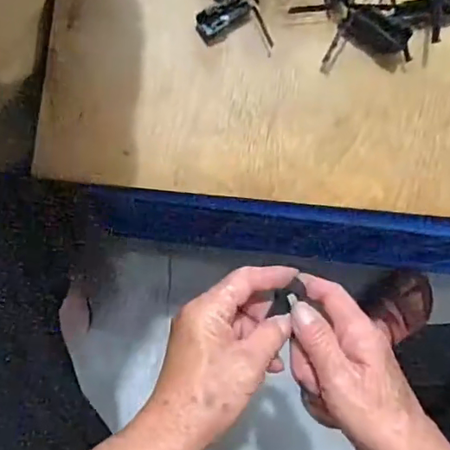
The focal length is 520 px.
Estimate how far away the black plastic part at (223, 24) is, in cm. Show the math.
Endpoints: (197, 34), (248, 1)
Actual size ~ 4.9 cm
Apparent size = sqrt((248 - 197)**2 + (34 - 1)**2) = 61 px
Depth = focal length * actual size / apparent size = 520 * 4.9 / 61 = 41.8 cm
